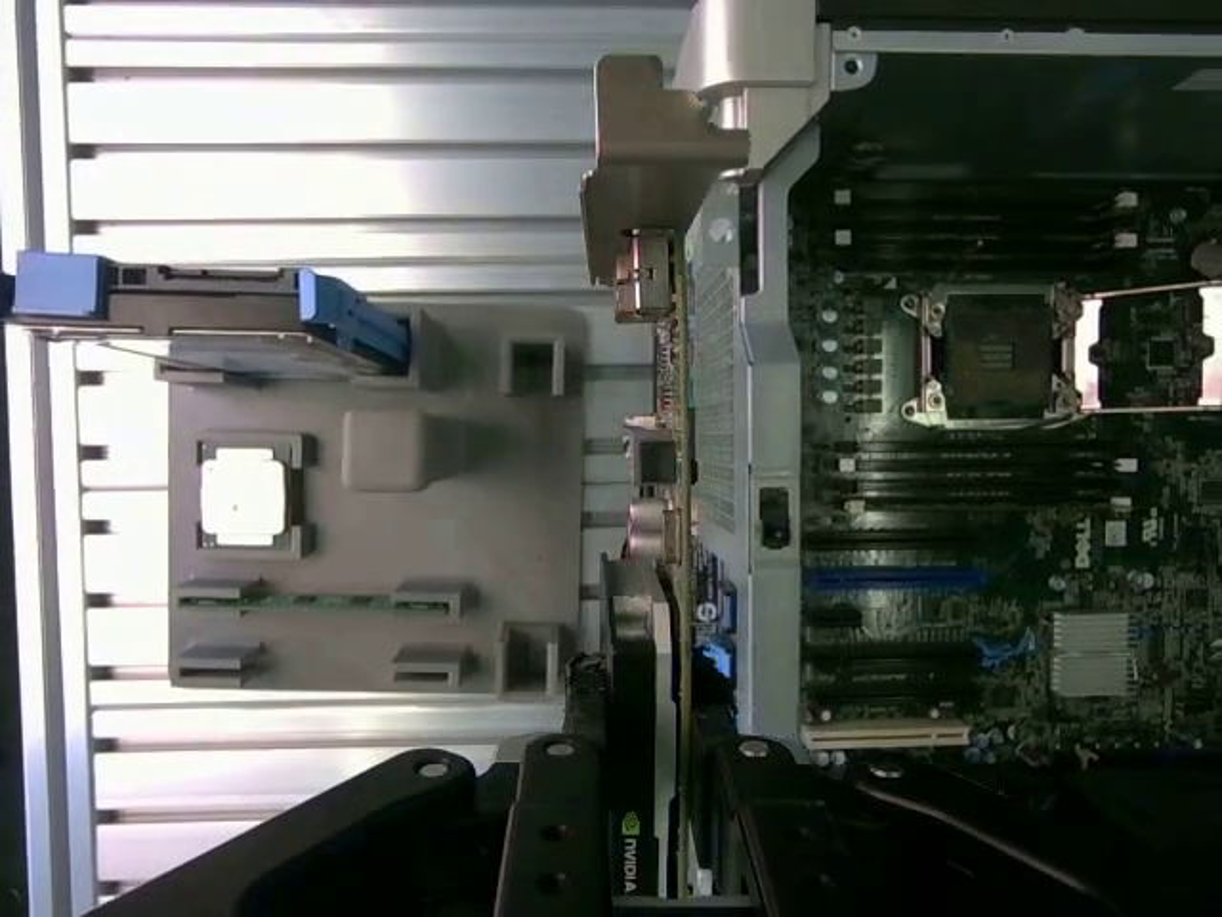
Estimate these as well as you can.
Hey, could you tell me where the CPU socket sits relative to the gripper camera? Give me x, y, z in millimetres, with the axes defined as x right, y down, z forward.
(203, -55, 393)
